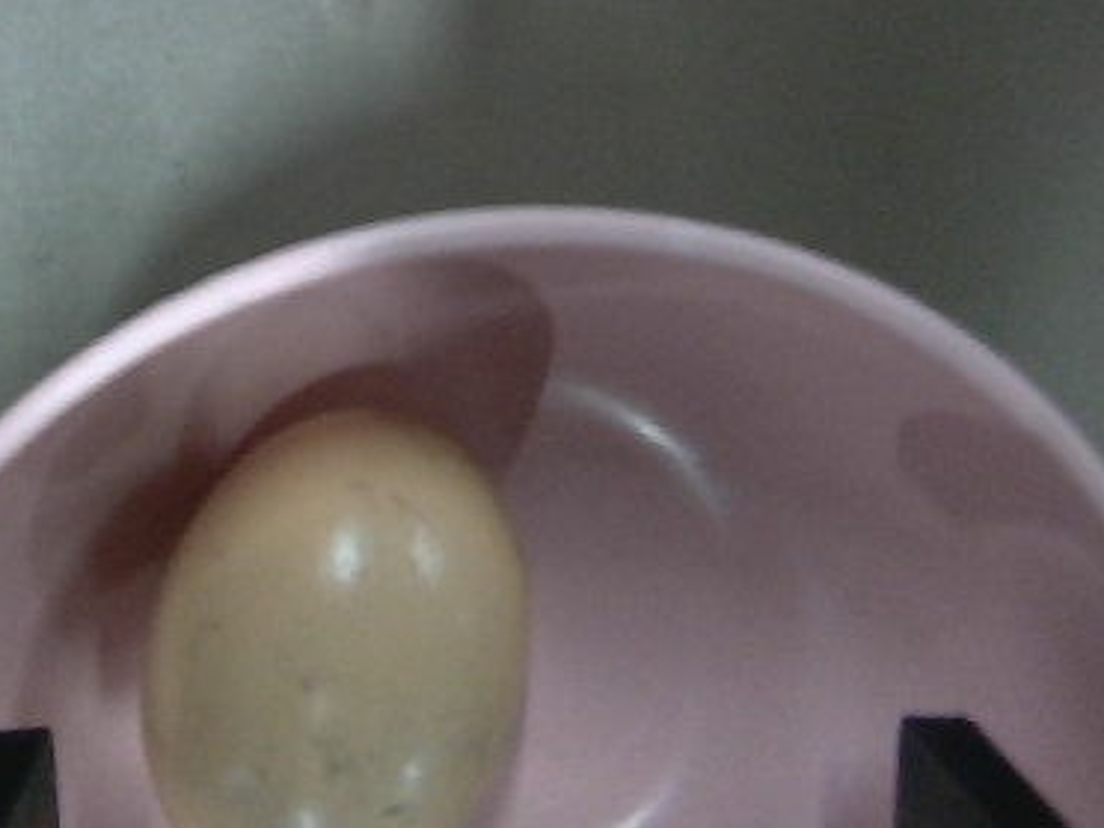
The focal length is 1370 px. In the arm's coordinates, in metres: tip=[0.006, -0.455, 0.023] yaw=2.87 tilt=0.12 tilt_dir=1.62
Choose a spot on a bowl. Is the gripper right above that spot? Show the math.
Bowl: at (802, 511)
Where the gripper would land: (464, 755)
Offset right in the picture ~ 0.041 m
Offset up in the picture ~ 0.027 m
Picture right, in the arm's axes = (cos(yaw), sin(yaw)) = (cos(2.87), sin(2.87)) = (-0.963, 0.268)
Picture up, in the arm's axes = (-sin(yaw), cos(yaw)) = (-0.268, -0.963)
Move = offset right * picture right + offset up * picture up = 0.041 * (-0.963, 0.268) + 0.027 * (-0.268, -0.963) = (-0.047, -0.015) m
New position = tip + move = (0.006, -0.455) + (-0.047, -0.015) = (-0.041, -0.470) m
Length of the move = sqrt((-0.047)**2 + (-0.015)**2) = 0.049 m
Lined up (within 0.02 m)? 0.049 >= 0.02, so no
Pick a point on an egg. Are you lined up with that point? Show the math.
Egg: at (339, 621)
Where the gripper would land: (464, 755)
Offset right in the picture ~ -0.014 m
Offset up in the picture ~ 0.024 m
Picture right, in the arm's axes = (cos(yaw), sin(yaw)) = (cos(2.87), sin(2.87)) = (-0.963, 0.268)
Picture up, in the arm's axes = (-sin(yaw), cos(yaw)) = (-0.268, -0.963)
Move = offset right * picture right + offset up * picture up = -0.014 * (-0.963, 0.268) + 0.024 * (-0.268, -0.963) = (0.007, -0.027) m
New position = tip + move = (0.006, -0.455) + (0.007, -0.027) = (0.013, -0.482) m
Length of the move = sqrt(0.007**2 + (-0.027)**2) = 0.028 m
Lined up (within 0.02 m)? 0.028 >= 0.02, so no
